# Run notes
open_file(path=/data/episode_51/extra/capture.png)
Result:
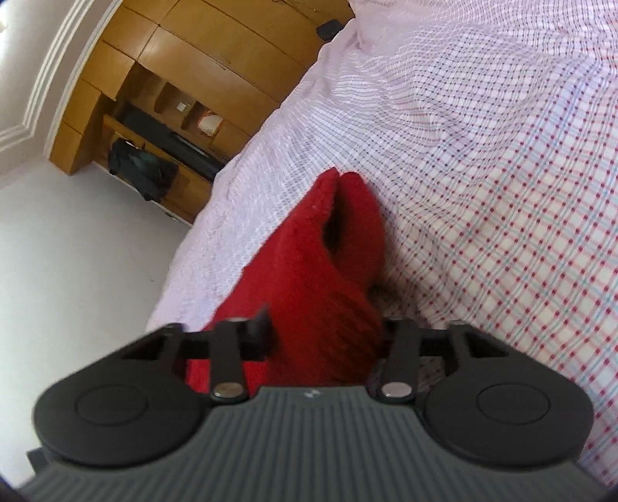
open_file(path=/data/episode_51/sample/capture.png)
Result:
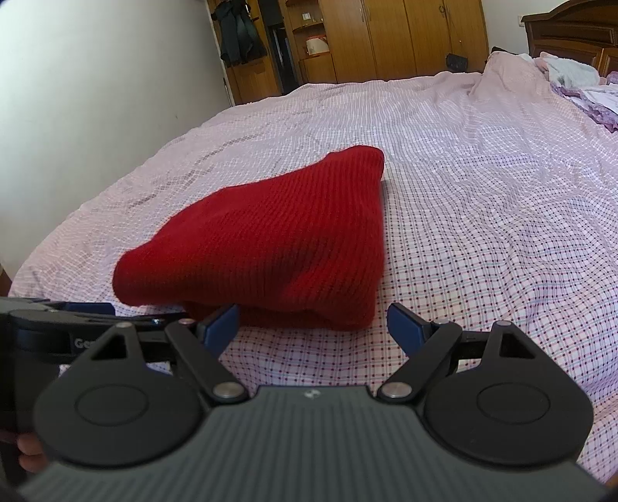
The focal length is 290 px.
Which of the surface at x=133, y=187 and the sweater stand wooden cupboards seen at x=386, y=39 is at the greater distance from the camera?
sweater stand wooden cupboards seen at x=386, y=39
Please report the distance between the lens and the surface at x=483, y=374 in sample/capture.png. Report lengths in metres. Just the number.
0.06
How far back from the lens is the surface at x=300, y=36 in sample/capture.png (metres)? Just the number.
2.68
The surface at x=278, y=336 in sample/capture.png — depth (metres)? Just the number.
0.21
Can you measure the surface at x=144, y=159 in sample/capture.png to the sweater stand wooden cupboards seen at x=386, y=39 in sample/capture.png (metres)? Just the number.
2.48
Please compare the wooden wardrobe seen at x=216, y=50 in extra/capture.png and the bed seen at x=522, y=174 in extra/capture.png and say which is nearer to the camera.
bed
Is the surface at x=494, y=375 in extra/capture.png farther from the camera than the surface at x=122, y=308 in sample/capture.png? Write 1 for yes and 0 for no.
0
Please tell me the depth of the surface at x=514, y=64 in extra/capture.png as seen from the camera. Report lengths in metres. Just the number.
0.13
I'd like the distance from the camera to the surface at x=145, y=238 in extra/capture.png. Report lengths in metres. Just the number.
2.80
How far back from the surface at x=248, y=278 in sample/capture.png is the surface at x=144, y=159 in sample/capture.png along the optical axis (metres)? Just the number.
1.99
